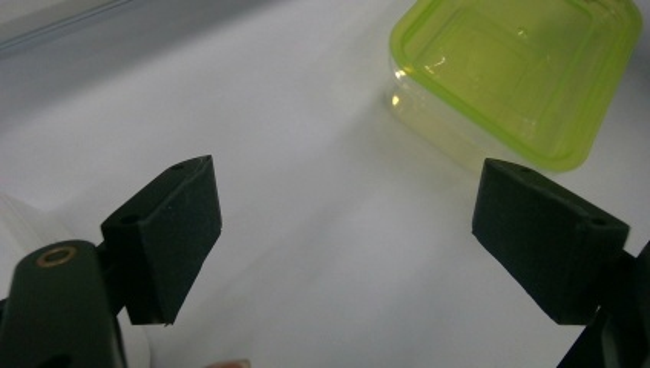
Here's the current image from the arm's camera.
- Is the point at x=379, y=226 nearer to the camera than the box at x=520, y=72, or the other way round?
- The point at x=379, y=226
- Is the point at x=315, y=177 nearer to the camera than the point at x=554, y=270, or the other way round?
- The point at x=554, y=270
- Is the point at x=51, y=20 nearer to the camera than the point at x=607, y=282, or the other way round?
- The point at x=607, y=282
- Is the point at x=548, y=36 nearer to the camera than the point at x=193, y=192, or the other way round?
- The point at x=193, y=192
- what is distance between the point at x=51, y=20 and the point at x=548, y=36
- 32.9 centimetres
